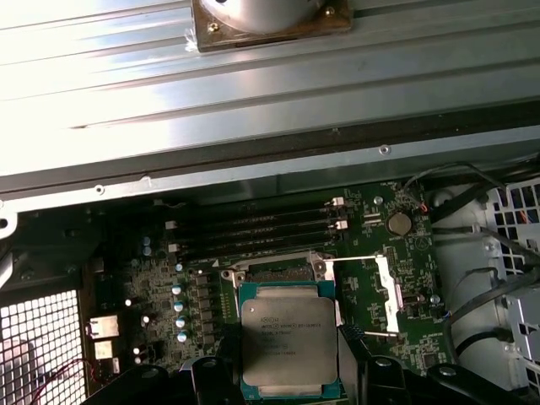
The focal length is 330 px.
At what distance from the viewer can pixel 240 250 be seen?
0.303m

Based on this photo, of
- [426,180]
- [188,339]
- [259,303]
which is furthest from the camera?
[426,180]

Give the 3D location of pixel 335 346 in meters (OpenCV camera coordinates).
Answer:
(0.029, 0.062, 0.147)

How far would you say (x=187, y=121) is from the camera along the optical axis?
32.8 cm

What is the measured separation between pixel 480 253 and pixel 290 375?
25.5 centimetres

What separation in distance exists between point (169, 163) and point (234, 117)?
0.579 ft

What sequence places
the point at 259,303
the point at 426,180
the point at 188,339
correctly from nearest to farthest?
the point at 259,303
the point at 188,339
the point at 426,180

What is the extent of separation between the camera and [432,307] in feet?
0.969

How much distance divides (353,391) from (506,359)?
0.274 m

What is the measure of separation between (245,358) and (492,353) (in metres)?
0.270

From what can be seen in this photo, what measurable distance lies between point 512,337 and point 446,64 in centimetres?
26.0

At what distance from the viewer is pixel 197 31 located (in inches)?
13.01

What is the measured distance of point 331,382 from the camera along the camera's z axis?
0.480 ft

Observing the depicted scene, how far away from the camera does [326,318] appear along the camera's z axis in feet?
0.487

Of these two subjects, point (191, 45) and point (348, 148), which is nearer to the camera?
point (348, 148)

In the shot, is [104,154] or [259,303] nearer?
[259,303]

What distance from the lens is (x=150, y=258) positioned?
30.5cm

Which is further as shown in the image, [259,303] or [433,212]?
[433,212]

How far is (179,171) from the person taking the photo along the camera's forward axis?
0.161 metres

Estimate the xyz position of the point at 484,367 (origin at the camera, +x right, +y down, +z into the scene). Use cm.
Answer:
(19.5, 14.6, 29.9)

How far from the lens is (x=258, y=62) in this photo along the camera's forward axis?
330 mm

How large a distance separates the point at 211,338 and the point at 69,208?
0.516 ft

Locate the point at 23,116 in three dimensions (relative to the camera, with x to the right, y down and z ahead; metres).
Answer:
(-0.251, -0.091, 0.335)
